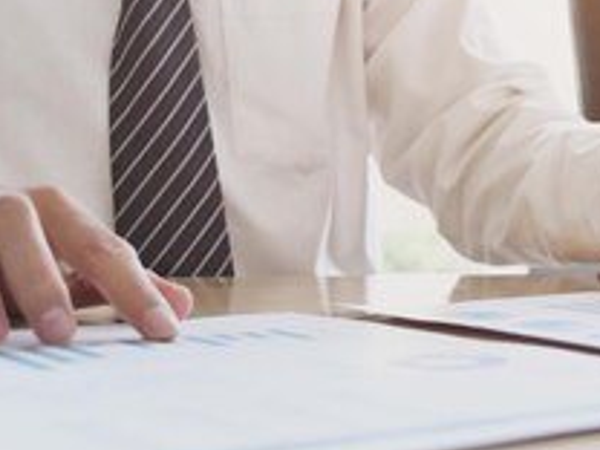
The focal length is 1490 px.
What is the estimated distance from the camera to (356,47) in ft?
4.81

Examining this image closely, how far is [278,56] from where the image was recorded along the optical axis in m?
1.39

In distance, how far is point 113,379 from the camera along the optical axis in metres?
0.56

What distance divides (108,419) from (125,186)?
792 mm

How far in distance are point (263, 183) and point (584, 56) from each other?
0.32 m

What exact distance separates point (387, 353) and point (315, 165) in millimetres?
812

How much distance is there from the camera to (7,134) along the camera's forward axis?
1330 mm

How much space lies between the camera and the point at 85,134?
1.32m

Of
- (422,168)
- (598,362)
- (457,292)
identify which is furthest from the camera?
(422,168)

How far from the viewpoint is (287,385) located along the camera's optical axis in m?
0.53

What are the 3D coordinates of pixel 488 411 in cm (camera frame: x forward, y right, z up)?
(48, 6, -6)

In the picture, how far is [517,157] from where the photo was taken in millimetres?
1258

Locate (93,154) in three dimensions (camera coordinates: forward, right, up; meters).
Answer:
(1.32, -0.17, 0.06)

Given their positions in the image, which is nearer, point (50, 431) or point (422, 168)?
point (50, 431)

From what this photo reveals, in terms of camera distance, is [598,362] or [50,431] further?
[598,362]

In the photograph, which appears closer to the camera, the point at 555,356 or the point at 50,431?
the point at 50,431

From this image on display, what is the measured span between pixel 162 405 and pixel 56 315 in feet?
0.58

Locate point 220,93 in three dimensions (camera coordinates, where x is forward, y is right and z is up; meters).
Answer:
(1.38, -0.07, 0.12)

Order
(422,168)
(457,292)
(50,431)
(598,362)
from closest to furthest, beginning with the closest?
(50,431), (598,362), (457,292), (422,168)

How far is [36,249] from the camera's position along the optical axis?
26.5 inches

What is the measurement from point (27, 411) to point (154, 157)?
77 centimetres

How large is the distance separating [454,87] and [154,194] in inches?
12.9

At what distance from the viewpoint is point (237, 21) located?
138 cm
